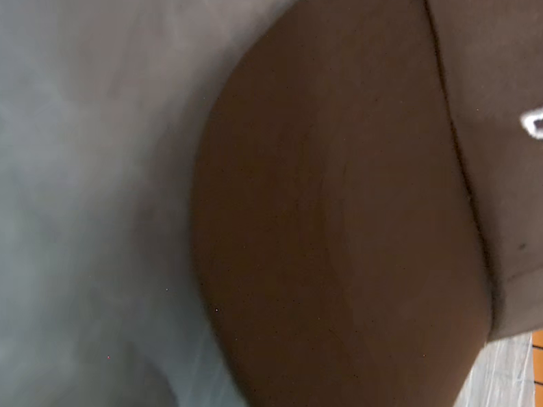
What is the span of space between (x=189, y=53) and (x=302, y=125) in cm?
2.7

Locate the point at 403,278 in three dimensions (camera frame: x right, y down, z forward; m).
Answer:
(0.032, 0.017, 0.108)

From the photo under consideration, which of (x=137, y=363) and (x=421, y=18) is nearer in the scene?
(x=137, y=363)

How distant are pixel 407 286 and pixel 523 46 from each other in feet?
0.26

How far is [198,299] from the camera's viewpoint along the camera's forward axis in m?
0.11

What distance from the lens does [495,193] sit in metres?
0.12

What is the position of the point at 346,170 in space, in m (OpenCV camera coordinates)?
(0.018, -0.007, 0.108)

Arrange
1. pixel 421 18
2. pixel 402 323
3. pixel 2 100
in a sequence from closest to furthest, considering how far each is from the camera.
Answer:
pixel 2 100, pixel 402 323, pixel 421 18

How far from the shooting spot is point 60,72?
89mm

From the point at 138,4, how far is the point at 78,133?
26 mm

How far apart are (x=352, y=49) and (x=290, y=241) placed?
5.3 centimetres

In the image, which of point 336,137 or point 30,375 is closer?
point 30,375

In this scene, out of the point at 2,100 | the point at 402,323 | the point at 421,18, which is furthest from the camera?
the point at 421,18

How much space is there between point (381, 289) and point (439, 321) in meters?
0.02

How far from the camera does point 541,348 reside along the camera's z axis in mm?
344

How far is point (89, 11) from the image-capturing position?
9.1cm

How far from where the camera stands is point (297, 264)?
0.322ft

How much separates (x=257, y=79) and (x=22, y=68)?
0.04 metres

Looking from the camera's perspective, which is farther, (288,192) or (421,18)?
(421,18)

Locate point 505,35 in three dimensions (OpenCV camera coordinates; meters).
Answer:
(0.070, -0.048, 0.126)

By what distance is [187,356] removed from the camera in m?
0.11

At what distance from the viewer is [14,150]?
8.5 cm

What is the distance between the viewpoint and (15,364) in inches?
3.44
